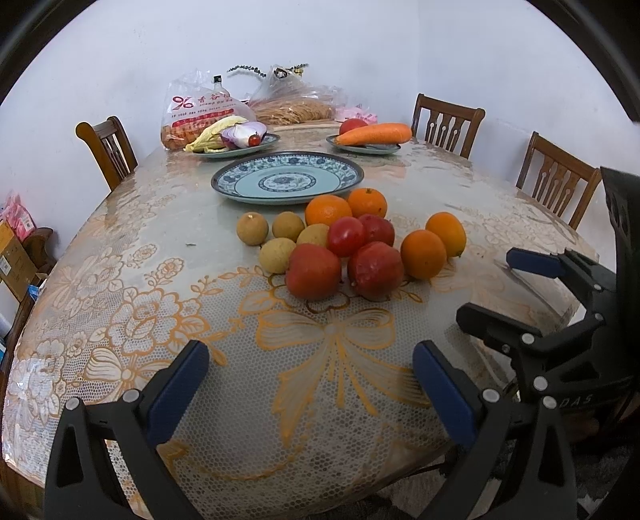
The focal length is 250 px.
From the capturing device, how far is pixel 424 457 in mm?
74

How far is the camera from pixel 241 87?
91.9 cm

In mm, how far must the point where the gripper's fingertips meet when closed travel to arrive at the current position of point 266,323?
24

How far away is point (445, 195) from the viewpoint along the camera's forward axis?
0.278 m

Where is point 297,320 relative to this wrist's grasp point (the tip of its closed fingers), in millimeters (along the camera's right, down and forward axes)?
(-6, -9, 3)

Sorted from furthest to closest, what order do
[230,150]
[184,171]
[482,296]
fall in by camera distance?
[230,150]
[184,171]
[482,296]

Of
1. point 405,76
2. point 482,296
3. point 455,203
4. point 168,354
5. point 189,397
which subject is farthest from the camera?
point 405,76

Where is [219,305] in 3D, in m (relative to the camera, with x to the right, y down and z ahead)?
(-0.055, 0.019, 0.141)

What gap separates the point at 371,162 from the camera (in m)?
0.364

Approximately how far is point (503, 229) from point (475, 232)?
62 mm

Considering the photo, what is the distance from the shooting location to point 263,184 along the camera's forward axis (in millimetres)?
269

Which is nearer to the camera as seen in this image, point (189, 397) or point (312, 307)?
point (189, 397)

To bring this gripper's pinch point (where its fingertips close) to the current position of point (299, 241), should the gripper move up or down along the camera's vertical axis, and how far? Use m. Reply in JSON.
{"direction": "up", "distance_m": 0.056}

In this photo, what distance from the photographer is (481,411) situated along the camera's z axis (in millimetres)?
52

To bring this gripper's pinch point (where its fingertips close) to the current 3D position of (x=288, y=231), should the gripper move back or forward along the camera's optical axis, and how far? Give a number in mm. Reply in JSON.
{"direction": "forward", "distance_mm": 43}

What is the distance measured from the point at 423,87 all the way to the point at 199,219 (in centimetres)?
175.1

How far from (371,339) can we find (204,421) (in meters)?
0.093

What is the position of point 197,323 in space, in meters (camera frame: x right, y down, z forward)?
(-0.065, 0.029, 0.130)

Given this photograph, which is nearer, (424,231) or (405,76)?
(424,231)

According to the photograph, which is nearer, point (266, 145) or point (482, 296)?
point (482, 296)

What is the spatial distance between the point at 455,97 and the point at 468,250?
1.480 metres

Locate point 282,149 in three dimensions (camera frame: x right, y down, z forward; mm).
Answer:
(-51, -236, 425)

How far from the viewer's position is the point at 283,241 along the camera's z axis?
0.505 ft

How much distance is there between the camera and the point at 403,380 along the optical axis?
4.11 inches

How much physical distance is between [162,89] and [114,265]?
3.906ft

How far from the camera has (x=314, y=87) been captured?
2.176 ft

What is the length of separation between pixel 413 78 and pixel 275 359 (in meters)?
1.838
